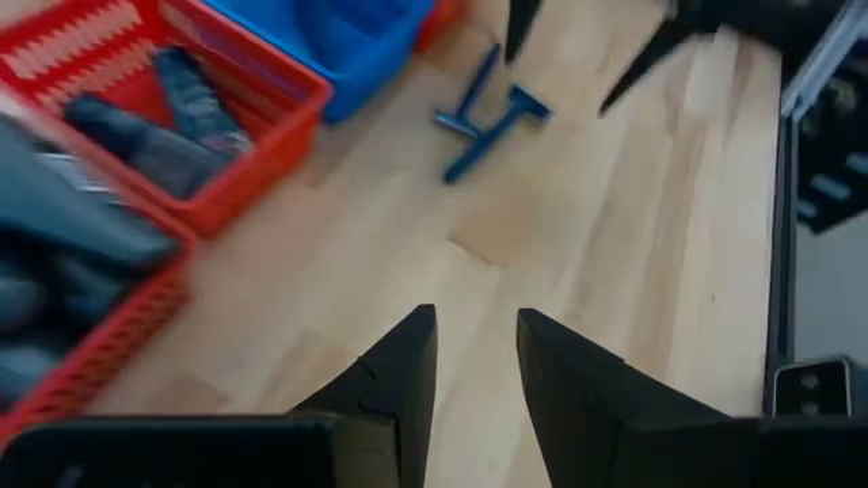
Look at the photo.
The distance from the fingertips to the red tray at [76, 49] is 30 cm.
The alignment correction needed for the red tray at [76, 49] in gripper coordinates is 22 cm left and 8 cm up.
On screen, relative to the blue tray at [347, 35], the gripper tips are lower.
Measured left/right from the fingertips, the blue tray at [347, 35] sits 8 cm left.
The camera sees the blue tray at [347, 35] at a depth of 36 cm.
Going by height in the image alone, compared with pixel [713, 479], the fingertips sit higher.
